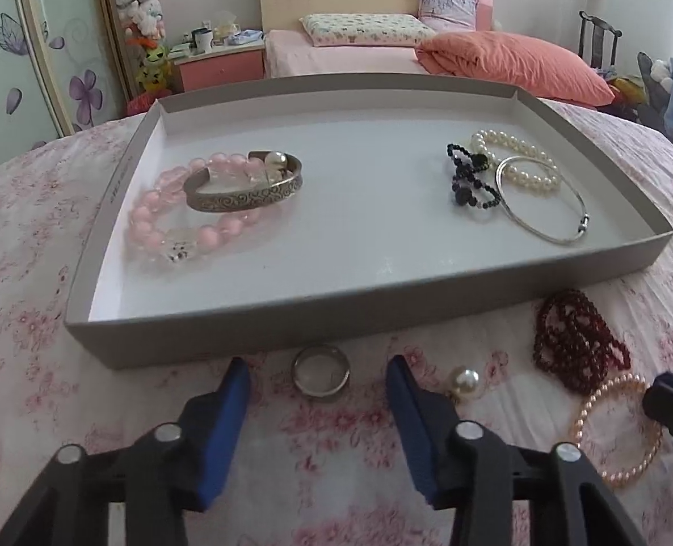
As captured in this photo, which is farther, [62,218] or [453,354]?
[62,218]

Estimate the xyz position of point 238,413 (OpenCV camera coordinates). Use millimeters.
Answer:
(-30, 44, 99)

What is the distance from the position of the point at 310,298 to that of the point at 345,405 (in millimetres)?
43

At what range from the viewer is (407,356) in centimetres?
13.2

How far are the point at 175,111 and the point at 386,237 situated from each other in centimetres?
19.4

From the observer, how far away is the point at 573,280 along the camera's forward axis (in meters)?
0.142

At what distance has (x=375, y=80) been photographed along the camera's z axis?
25.2cm

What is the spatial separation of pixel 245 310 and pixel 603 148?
0.393 metres

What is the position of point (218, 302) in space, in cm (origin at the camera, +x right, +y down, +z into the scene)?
(-5.0, 1.3, 14.4)

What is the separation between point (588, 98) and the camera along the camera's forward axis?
0.948m

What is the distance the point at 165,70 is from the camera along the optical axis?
4.878ft

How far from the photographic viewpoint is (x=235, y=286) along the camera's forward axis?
149 millimetres

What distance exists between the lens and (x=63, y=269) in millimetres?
155

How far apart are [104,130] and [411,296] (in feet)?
1.094

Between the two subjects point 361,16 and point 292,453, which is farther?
point 361,16

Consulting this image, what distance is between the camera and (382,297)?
0.373 ft

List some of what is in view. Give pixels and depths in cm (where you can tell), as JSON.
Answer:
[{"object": "grey tray", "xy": [185, 342], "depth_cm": 11.3}, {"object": "silver ring", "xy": [321, 377]}]

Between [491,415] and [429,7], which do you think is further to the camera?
[429,7]
